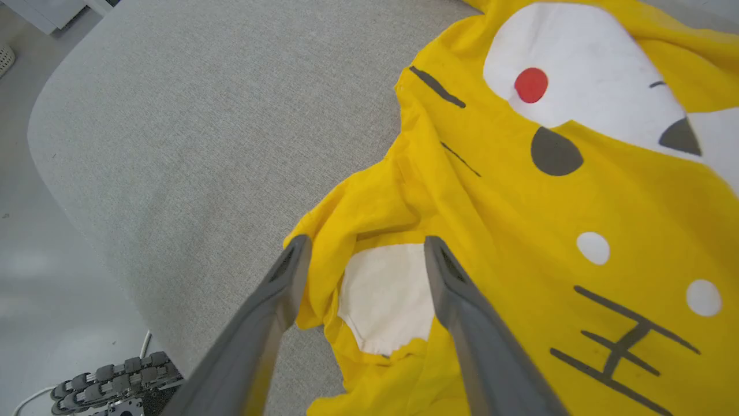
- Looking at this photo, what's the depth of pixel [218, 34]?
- 0.275 metres
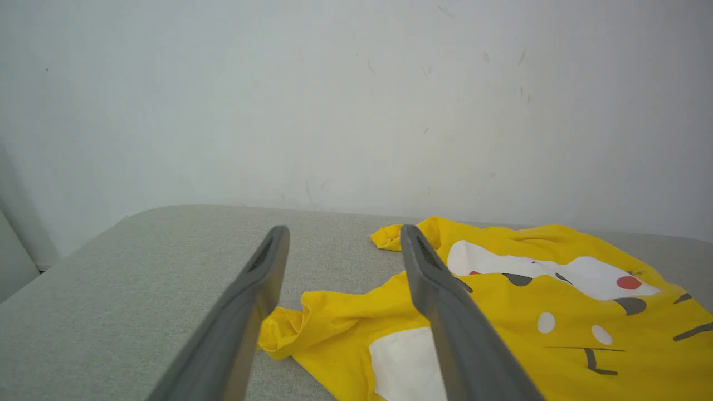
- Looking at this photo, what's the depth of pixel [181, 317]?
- 0.251 metres
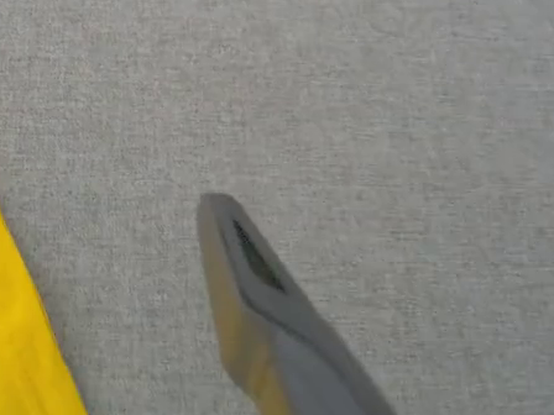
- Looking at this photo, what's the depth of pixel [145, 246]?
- 0.209 metres
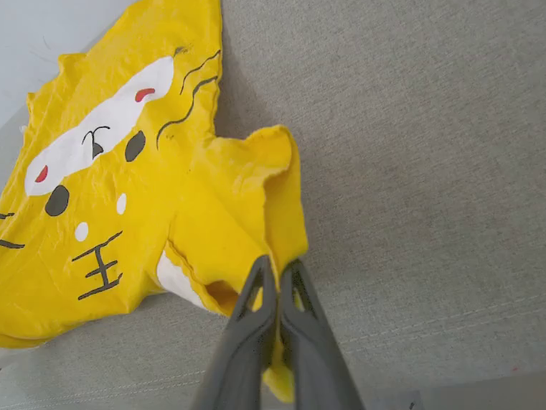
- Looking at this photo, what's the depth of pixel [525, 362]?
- 0.158 metres
